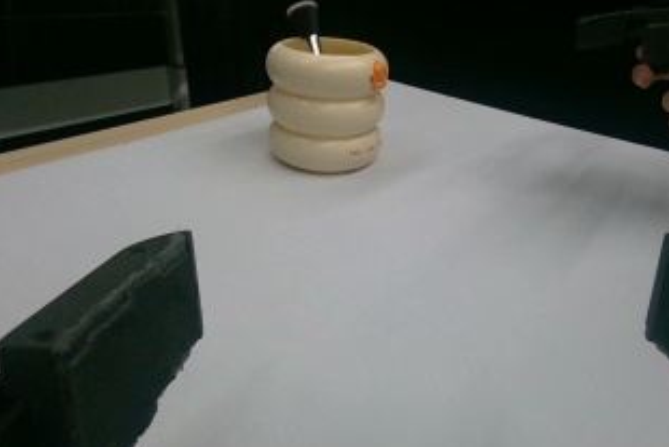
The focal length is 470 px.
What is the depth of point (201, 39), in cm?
215.5
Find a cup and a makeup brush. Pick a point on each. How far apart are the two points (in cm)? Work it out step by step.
Cup: at (326, 102), depth ~ 37.2 cm
Makeup brush: at (303, 9), depth ~ 40.5 cm
Difference across the image ~ 9.3 cm
Depth difference = 40.5 - 37.2 = 3.3 cm
Distance = sqrt(difference across the image**2 + depth difference**2) = sqrt(9.3**2 + 3.3**2) = 9.9 cm
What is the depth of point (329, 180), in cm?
39.9
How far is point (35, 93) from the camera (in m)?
1.527
